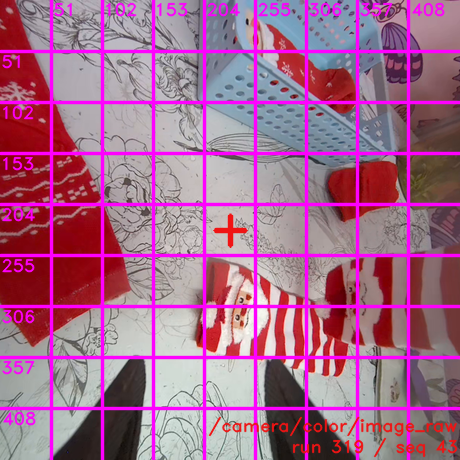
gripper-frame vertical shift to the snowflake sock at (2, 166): Up by 44 millimeters.
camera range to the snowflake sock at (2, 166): 170 millimeters.
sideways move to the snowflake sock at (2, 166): Left by 134 millimeters.
